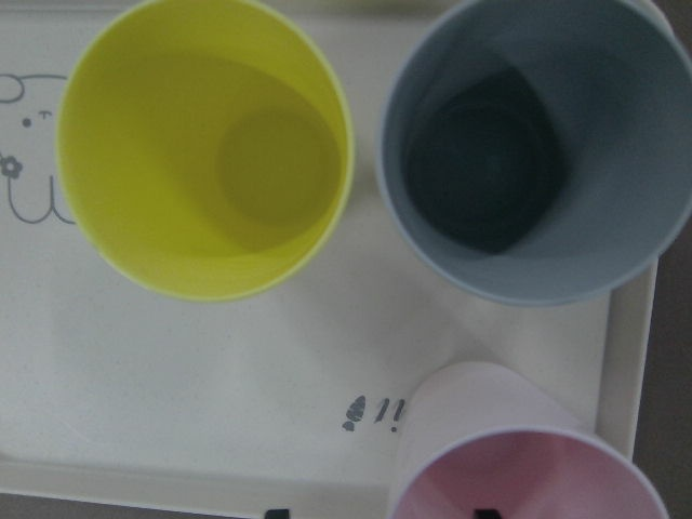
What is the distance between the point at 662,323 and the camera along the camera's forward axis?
0.674ft

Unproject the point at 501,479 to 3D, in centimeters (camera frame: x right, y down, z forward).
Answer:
(6.2, 8.7, 20.2)

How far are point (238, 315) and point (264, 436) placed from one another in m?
0.056

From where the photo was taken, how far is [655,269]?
19.5cm

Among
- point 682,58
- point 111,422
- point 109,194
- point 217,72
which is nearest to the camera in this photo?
point 682,58

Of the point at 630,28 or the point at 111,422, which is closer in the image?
the point at 630,28

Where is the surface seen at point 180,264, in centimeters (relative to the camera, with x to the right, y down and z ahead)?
(-5.0, 0.1, 15.0)

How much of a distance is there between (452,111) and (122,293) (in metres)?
0.158

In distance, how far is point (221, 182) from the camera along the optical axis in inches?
8.07

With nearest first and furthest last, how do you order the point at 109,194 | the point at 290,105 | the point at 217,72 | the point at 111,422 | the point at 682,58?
the point at 682,58 → the point at 109,194 → the point at 217,72 → the point at 290,105 → the point at 111,422

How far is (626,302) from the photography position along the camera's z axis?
7.87 inches

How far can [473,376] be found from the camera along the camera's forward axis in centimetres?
17.8

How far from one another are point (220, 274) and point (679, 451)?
0.668ft

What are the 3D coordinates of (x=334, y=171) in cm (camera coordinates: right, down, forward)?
(-0.5, -3.6, 19.8)

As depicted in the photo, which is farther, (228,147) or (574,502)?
(228,147)

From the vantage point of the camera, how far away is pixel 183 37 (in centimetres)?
13.9

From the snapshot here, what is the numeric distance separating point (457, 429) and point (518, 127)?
119 mm

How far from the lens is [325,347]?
0.706ft

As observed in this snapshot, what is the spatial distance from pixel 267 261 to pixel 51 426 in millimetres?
150

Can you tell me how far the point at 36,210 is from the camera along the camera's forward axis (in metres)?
0.218

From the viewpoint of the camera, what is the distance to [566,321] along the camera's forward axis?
0.676 ft

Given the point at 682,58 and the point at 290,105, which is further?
the point at 290,105

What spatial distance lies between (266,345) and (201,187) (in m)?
0.072
